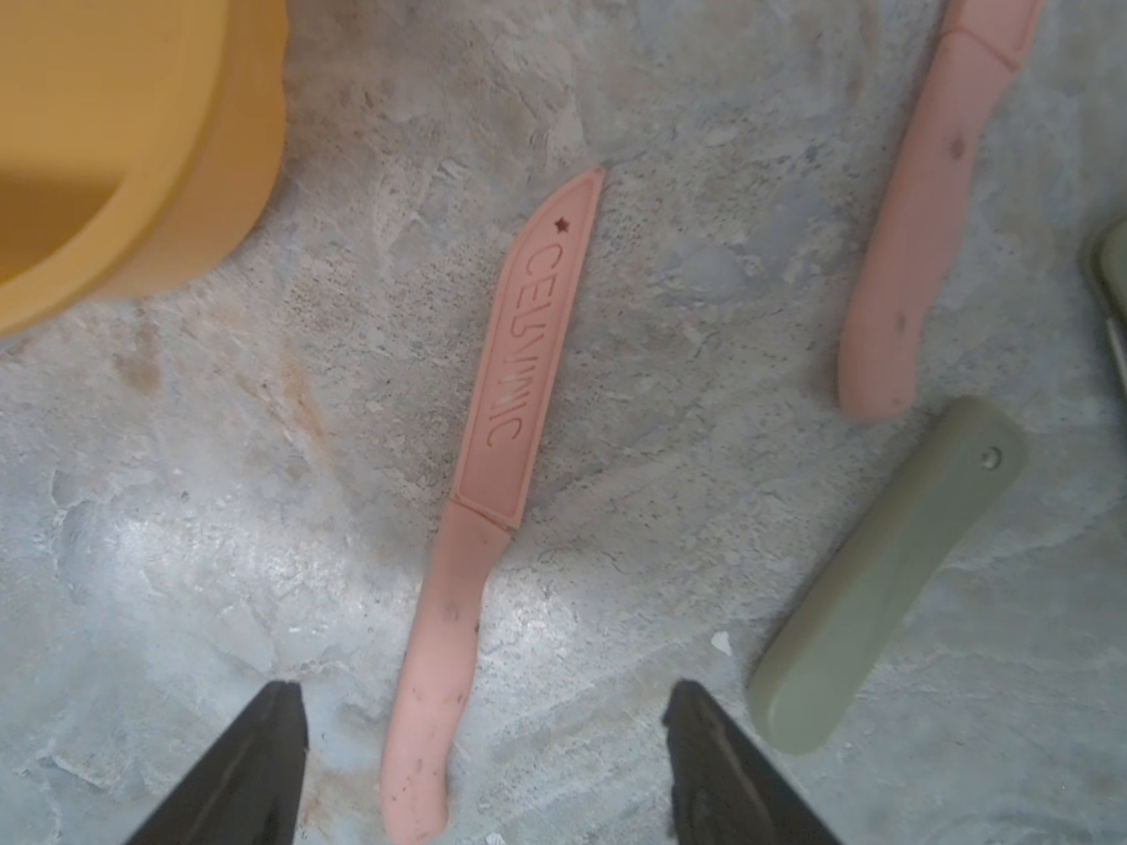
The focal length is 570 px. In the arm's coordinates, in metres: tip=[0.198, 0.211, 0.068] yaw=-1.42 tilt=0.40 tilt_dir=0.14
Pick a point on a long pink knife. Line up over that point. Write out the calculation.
Long pink knife: at (488, 460)
Going straight down, the gripper lands at: (485, 568)
Offset right in the image ≈ 0.000 m
Offset up in the image ≈ 0.027 m
Image right, in the arm's axes = (cos(yaw), sin(yaw)) = (cos(-1.42), sin(-1.42)) = (0.150, -0.989)
Image up, in the arm's axes = (-sin(yaw), cos(yaw)) = (0.989, 0.150)
Move = offset right × image right + offset up × image up = 0.000 × (0.150, -0.989) + 0.027 × (0.989, 0.150) = (0.027, 0.004) m
New position = tip + move = (0.198, 0.211) + (0.027, 0.004) = (0.225, 0.215) m
Length of the move = √(0.027² + 0.004²) = 0.027 m
Lined up before moving (within 0.02 m)? 0.027 ≥ 0.02, so no
